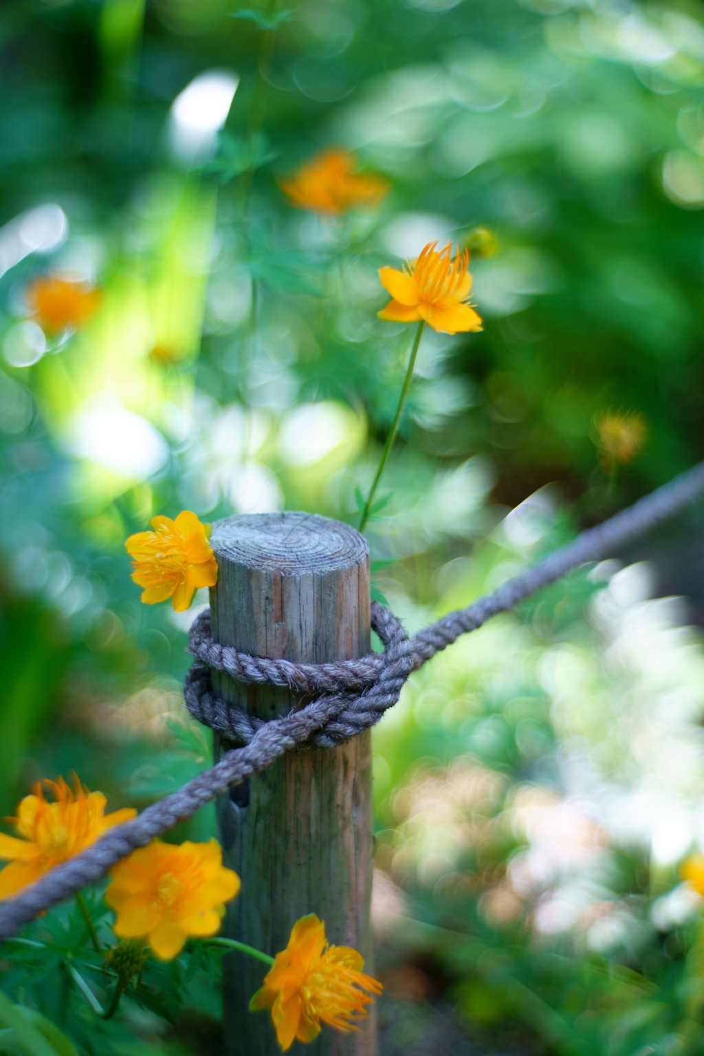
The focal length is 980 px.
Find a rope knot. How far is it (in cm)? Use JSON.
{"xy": [322, 683], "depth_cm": 45.4}
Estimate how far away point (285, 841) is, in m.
0.50
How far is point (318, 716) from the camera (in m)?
0.46
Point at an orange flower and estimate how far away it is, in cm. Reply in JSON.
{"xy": [171, 894], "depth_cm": 43.1}
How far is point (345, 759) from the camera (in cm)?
49.9
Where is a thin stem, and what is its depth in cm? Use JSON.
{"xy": [392, 425], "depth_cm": 55.0}
